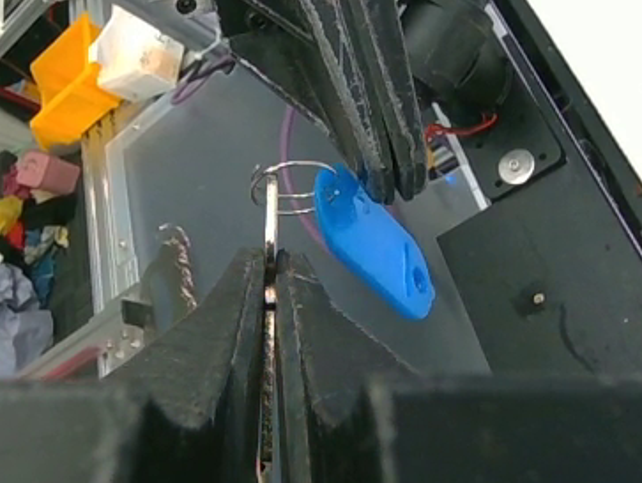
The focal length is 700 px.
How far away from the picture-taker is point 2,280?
90.71 inches

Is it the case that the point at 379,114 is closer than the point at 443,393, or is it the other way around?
the point at 443,393

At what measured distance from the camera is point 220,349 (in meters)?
0.091

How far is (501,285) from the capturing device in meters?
0.547

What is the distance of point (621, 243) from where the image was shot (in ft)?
1.651

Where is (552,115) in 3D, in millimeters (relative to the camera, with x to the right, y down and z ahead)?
(184, -101, 558)

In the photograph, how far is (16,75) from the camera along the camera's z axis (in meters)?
1.397

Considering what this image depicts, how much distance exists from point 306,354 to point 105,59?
2.830 feet

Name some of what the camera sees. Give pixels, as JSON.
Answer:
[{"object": "thin keyring", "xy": [285, 177]}]

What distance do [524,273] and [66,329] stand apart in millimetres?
2037

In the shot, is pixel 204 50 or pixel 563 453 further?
pixel 204 50

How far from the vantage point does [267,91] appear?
2.546ft

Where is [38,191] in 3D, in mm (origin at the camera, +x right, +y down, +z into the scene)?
(-1046, -182, 2511)

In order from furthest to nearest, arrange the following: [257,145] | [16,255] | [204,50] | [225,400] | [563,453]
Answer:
1. [16,255]
2. [204,50]
3. [257,145]
4. [225,400]
5. [563,453]

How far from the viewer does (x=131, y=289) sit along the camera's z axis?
834 millimetres

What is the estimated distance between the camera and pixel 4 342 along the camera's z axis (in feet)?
7.374

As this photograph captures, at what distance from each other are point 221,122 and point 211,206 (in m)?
0.104

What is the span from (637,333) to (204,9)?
396 mm
